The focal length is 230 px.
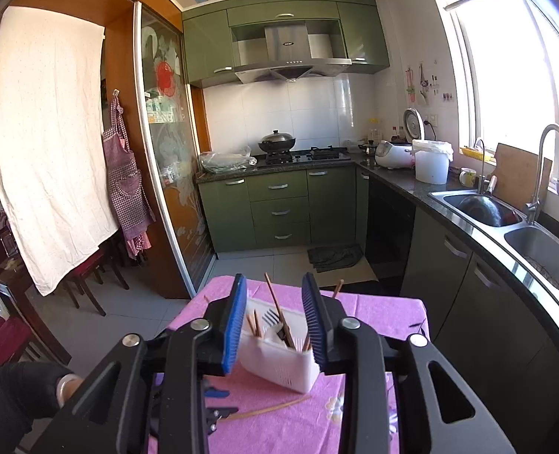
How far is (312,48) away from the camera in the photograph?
172.1 centimetres

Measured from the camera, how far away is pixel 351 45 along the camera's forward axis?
1.399 metres

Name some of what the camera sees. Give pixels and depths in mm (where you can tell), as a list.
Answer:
- double sink (496, 214)
- wok (277, 142): 1778 mm
- loose chopstick (269, 409): 295 mm
- fork (271, 317): 321 mm
- holder (279, 356): 271 mm

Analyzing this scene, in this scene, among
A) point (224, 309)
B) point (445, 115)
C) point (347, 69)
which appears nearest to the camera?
point (224, 309)

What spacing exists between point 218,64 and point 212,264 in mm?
1748

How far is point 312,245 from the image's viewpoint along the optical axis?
6.746 ft

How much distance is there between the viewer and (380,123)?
1951 mm

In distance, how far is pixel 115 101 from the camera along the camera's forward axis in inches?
37.95

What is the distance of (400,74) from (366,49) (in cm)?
35.8

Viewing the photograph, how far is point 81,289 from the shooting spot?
166.9 centimetres

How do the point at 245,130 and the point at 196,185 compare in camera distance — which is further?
the point at 245,130

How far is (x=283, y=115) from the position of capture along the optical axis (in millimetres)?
2026

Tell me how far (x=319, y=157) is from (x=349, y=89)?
2.879 ft

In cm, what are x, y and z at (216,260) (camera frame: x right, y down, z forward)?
(-58.5, 31.6, 207.8)

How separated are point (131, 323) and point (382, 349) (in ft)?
6.037

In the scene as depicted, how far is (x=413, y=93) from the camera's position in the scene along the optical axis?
4.501 ft

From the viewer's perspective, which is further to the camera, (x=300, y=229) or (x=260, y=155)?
(x=260, y=155)

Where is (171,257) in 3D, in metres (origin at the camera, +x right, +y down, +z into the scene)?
(-0.721, 0.204, 1.406)
